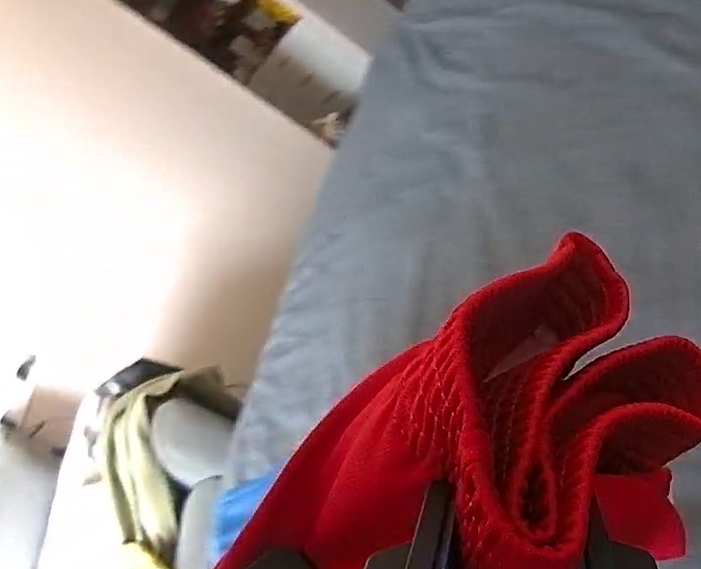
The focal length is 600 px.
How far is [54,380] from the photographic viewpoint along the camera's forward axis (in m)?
1.812

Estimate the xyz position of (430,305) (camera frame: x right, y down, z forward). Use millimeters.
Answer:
(82, 22, 606)

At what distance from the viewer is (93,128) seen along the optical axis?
2164mm

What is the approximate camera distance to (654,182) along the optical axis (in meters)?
0.419

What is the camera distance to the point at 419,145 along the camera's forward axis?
0.860 metres

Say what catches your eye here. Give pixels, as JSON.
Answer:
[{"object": "red pants", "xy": [549, 406]}]

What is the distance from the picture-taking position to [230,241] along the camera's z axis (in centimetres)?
239.3

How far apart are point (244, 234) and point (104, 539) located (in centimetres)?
148.5

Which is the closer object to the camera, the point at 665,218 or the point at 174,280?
the point at 665,218

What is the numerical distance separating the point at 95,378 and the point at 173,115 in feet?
3.662

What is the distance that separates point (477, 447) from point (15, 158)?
231.4cm

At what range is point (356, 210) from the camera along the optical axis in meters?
0.935

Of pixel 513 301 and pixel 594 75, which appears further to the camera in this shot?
pixel 594 75

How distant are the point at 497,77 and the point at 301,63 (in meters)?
2.994

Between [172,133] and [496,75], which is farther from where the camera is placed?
[172,133]

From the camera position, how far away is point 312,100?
367.6cm

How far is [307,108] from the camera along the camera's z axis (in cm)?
366.7

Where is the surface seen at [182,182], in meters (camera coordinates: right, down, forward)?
(-0.692, -0.410, 2.347)
